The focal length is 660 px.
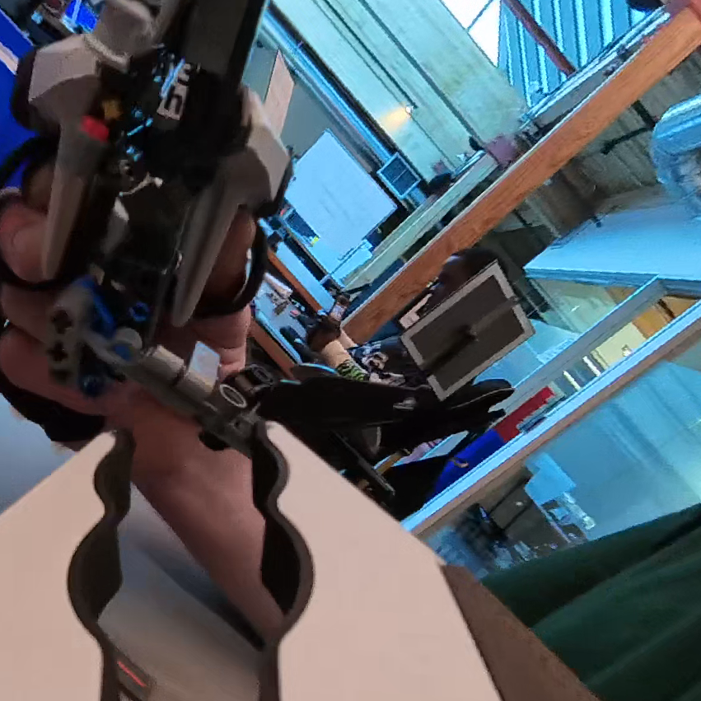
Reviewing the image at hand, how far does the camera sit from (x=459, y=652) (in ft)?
0.259

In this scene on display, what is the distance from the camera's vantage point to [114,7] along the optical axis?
13.4cm

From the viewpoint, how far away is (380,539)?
9.9 cm

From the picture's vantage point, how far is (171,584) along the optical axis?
1.070 feet

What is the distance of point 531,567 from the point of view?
1.290 ft

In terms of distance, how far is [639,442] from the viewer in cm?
494.7

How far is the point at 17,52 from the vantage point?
620mm

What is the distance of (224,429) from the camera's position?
0.498 feet
